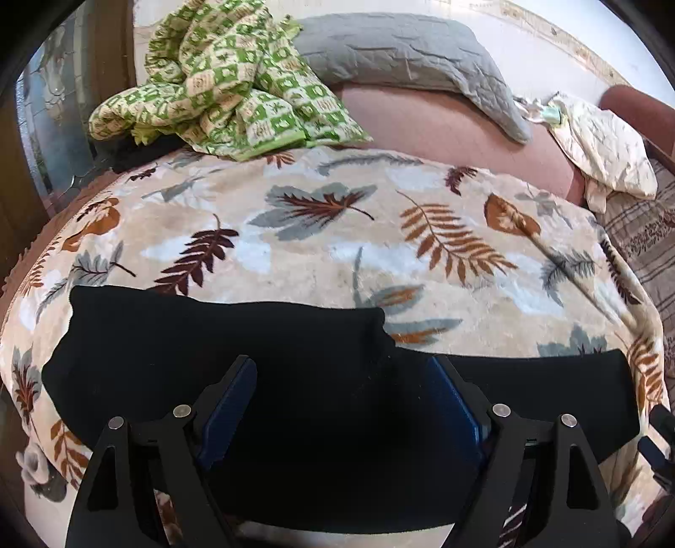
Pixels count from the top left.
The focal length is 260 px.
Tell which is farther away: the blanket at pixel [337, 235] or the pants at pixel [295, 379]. the blanket
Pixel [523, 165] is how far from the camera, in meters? 0.465 m
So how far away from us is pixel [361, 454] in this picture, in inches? 5.1 in
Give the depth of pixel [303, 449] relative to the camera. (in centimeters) 12.9 cm
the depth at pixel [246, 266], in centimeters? 24.2 cm
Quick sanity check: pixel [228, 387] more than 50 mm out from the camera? yes
